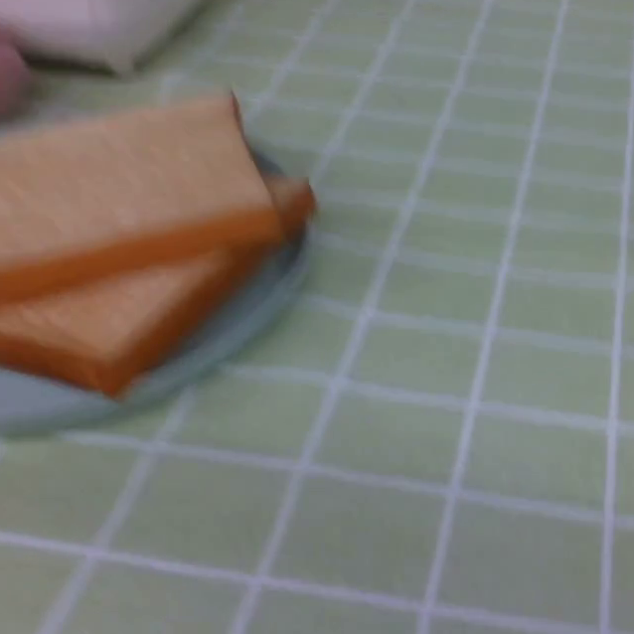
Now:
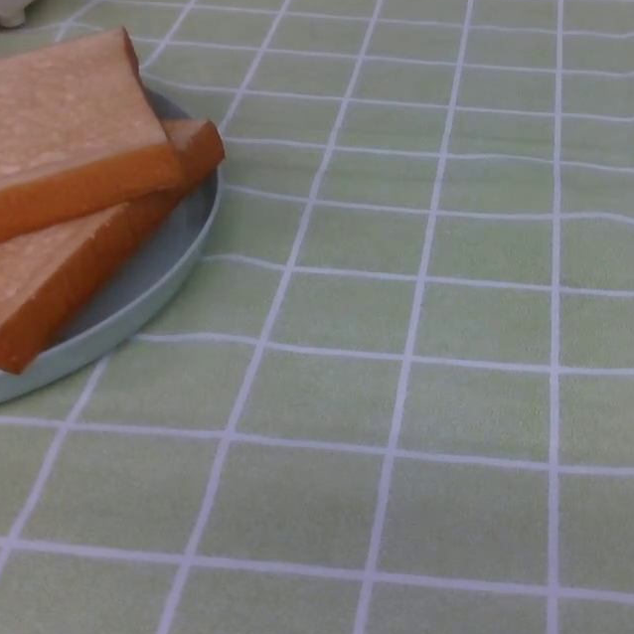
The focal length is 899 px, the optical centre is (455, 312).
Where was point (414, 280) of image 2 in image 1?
[483, 334]
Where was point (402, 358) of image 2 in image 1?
[468, 405]
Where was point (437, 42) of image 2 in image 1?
[514, 113]
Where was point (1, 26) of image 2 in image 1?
[117, 78]
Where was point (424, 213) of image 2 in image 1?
[495, 273]
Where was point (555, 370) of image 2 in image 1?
[614, 425]
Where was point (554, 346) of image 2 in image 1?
[613, 402]
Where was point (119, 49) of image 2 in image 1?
[228, 113]
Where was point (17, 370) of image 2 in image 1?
[114, 394]
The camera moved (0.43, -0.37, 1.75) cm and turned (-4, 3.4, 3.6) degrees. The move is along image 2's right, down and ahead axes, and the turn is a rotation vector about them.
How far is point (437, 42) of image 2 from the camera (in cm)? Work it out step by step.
Match in image 1: (514, 113)
Lens distortion: small
With the camera's turn undone = (514, 113) rotated by (4, -3.4, -3.6) degrees = (446, 45)
Shift in x = 446 - 437 = 9 px, too small to triangulate
Estimated depth ≈ 44.1 cm
